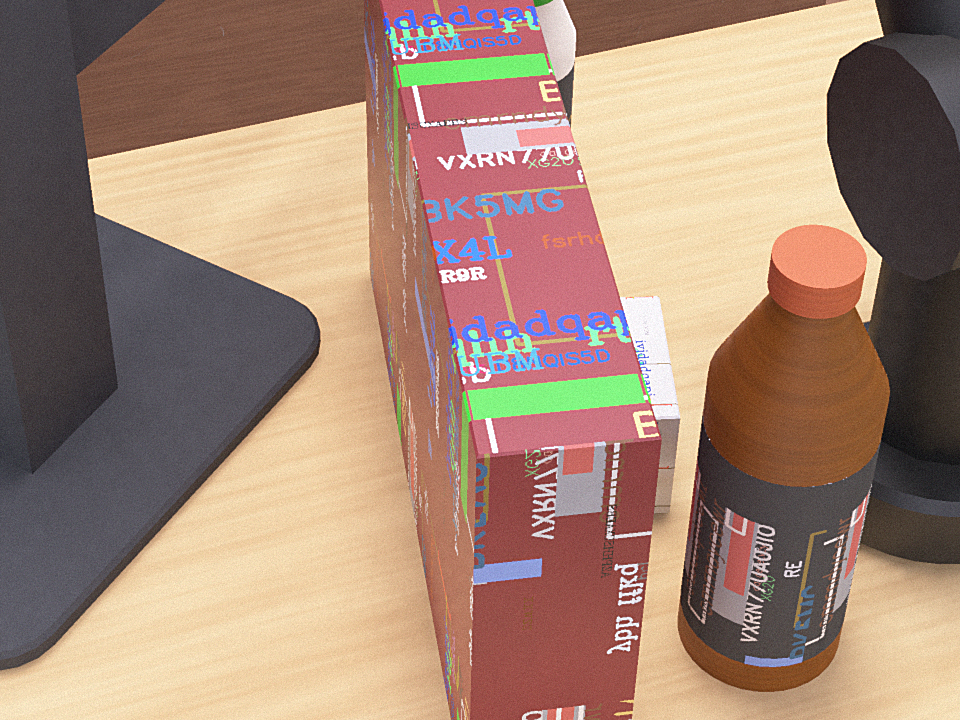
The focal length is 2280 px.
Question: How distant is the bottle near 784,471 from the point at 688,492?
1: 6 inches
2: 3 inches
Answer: 1

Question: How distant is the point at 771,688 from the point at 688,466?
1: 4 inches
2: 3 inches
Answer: 1

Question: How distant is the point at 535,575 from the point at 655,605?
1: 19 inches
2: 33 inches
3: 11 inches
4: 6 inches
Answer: 4

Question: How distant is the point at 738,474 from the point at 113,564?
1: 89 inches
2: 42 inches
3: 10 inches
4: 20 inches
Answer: 3

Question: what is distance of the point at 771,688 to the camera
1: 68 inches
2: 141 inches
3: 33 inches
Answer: 3

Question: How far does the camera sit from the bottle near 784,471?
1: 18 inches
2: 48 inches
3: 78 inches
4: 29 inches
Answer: 4

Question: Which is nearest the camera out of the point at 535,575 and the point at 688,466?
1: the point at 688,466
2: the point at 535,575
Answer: 2

